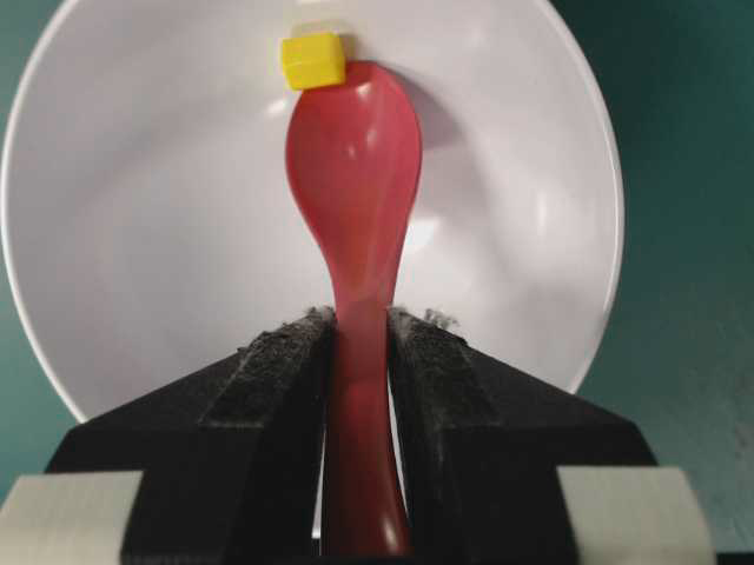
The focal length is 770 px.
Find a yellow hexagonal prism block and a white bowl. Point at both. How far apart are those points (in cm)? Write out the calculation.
Yellow hexagonal prism block: at (312, 61), depth ≈ 19.1 cm
White bowl: at (141, 234), depth ≈ 22.1 cm
Gap across the image ≈ 6.6 cm
Depth gap = 22.1 - 19.1 = 3.0 cm
Straight-line distance = sqrt(gap across the image^2 + depth gap^2) = sqrt(6.6^2 + 3.0^2) = 7.2 cm
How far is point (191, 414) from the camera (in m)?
0.09
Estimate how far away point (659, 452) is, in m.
0.23
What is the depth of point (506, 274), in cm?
20.6
